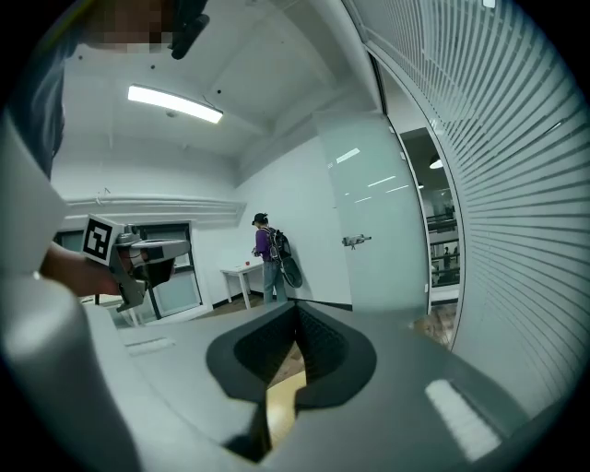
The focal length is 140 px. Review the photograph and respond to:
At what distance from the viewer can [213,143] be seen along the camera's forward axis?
231.1 centimetres

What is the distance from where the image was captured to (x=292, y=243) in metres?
2.155

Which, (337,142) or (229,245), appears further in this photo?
(229,245)

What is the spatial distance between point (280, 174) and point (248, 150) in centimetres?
131.3

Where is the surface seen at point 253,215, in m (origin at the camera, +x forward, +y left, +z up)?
(2.687, 0.870, 0.383)

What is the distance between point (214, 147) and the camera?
244.5cm

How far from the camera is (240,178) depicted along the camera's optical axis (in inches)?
116.06

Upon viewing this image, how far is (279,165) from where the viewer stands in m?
2.203

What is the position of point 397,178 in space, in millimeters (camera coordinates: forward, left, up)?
(1112, -969, 539)

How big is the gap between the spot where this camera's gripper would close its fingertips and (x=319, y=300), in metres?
2.098

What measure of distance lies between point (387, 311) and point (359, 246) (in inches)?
28.29

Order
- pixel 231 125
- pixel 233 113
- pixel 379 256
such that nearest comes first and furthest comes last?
pixel 379 256
pixel 233 113
pixel 231 125

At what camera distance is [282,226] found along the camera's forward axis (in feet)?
7.404

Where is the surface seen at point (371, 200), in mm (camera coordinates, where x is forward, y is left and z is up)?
(1108, -654, 296)

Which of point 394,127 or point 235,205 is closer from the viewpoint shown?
point 394,127

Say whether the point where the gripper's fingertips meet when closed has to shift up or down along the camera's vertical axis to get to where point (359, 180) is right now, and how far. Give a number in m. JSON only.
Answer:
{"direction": "up", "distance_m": 0.529}

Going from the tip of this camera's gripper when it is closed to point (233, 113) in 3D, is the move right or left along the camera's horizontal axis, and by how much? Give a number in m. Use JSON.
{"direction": "left", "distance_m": 0.978}

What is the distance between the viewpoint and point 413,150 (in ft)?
4.515

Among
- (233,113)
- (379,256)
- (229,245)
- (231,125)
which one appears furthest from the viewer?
(229,245)

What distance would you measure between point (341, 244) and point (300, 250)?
62.7 centimetres

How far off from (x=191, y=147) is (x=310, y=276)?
3393mm

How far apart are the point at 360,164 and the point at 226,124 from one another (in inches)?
95.63

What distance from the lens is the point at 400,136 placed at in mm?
1270

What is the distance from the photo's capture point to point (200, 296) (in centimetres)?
238.8

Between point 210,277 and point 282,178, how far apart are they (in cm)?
230.5

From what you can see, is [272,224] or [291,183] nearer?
[291,183]

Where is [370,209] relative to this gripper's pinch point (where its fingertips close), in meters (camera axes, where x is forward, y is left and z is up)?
(0.999, -0.636, 0.266)
